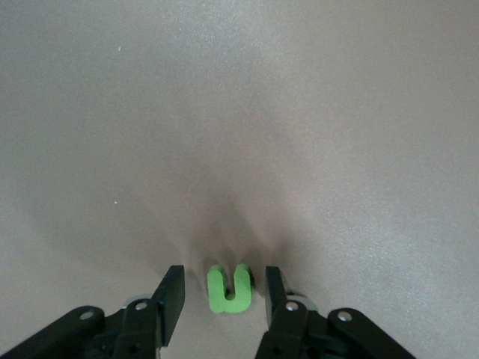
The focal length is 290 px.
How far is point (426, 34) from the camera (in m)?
0.141
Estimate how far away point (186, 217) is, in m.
0.160
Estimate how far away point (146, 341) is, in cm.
8.8
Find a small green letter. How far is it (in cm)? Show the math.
Pixel: (223, 301)
Endpoints: (208, 289), (251, 288)
Size in pixels = √((251 - 208)² + (289 - 288)²) = 43 px
Real size ≈ 2.3 cm
Distance = focal length · real size / size in pixels = 290 · 2.3 / 43 = 15.5 cm
